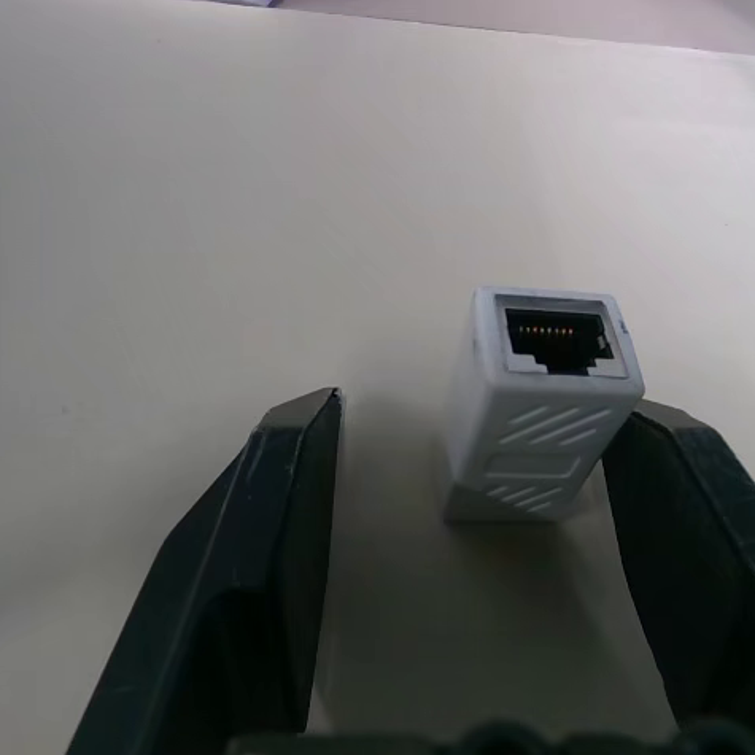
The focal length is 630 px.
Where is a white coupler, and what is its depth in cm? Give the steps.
Location: (542, 406)
Opposite edges: (455, 403), (630, 413)
Apparent size = sqrt((630 - 455)^2 + (413 - 403)^2) = 175 px
True size: about 2.4 cm
Distance = focal length * true size / apparent size = 630 * 2.4 / 175 = 8.6 cm
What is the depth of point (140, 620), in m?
0.059
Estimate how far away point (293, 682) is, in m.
0.066
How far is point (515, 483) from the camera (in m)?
0.094
